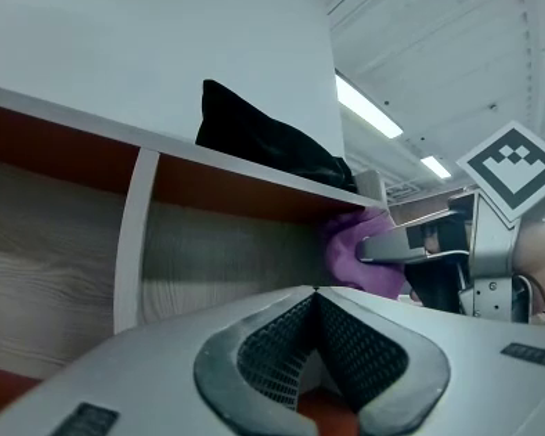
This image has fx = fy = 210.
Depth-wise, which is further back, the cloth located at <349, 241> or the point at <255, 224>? the point at <255, 224>
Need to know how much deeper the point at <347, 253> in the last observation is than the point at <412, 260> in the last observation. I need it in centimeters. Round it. about 6 centimeters
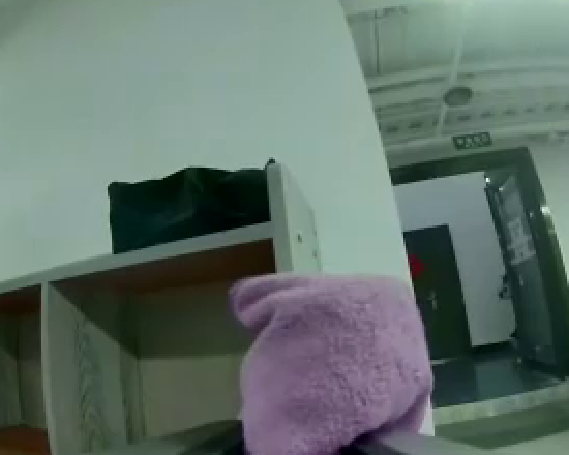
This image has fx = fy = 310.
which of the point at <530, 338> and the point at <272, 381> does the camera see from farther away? the point at <530, 338>
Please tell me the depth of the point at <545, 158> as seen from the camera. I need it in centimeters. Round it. about 269 centimeters
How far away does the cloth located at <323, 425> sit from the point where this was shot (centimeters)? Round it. about 8 centimeters
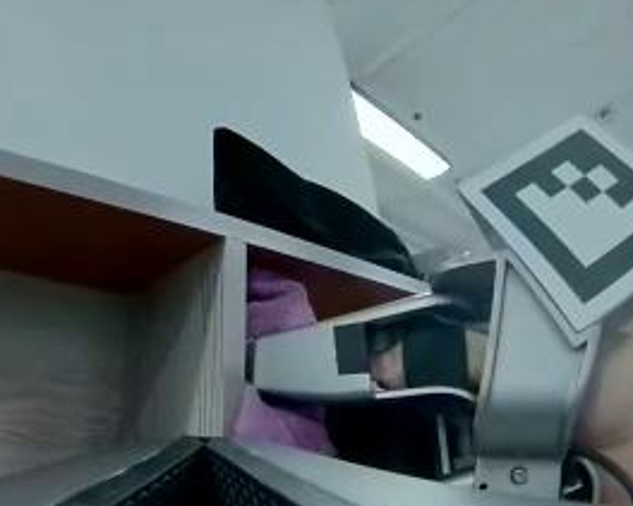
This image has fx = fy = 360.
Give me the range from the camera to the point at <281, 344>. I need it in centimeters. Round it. about 15 centimeters
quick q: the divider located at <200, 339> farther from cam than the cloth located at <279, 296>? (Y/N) N
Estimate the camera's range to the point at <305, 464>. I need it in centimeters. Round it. about 9 centimeters
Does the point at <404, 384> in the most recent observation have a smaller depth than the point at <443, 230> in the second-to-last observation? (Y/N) Y
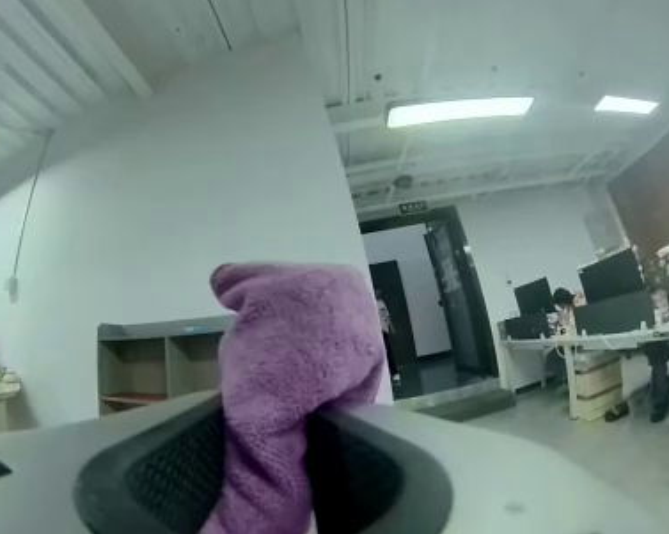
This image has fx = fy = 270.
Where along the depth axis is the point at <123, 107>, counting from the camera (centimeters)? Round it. about 119 centimeters
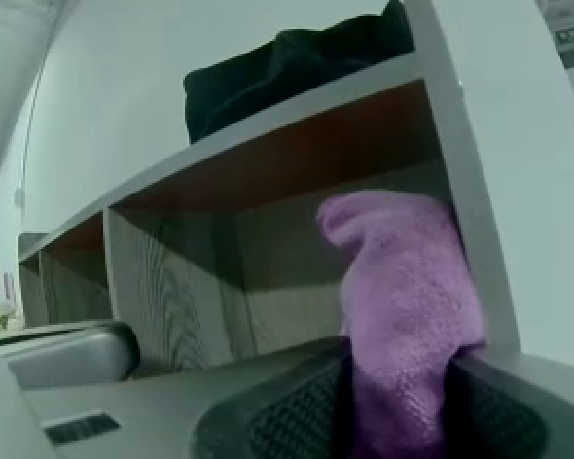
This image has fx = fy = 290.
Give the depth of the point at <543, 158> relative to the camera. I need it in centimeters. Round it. about 15 centimeters
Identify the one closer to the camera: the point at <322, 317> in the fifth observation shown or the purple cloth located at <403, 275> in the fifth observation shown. the purple cloth located at <403, 275> in the fifth observation shown
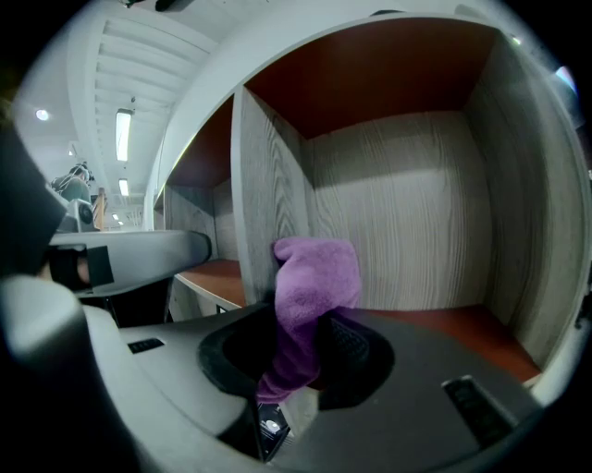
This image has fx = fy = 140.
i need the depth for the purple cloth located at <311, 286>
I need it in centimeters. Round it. about 8 centimeters
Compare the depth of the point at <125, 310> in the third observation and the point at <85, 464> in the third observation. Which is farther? the point at <125, 310> in the third observation
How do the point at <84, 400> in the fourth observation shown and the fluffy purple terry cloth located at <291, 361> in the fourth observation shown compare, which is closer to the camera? the fluffy purple terry cloth located at <291, 361> in the fourth observation shown
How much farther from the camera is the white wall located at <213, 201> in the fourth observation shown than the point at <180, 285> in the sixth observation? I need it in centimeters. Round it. 49 centimeters
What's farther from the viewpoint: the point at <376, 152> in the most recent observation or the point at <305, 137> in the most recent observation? the point at <305, 137> in the most recent observation
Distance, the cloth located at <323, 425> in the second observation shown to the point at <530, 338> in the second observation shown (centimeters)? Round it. about 379 centimeters
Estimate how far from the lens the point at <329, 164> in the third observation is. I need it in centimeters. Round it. about 52 centimeters
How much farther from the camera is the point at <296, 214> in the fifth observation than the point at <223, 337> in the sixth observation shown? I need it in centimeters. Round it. 24 centimeters
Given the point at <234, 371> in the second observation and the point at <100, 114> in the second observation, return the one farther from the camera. the point at <100, 114> in the second observation
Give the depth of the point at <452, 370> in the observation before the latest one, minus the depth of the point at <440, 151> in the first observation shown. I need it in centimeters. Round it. -269 centimeters
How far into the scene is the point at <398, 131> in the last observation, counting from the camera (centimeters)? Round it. about 13 centimeters
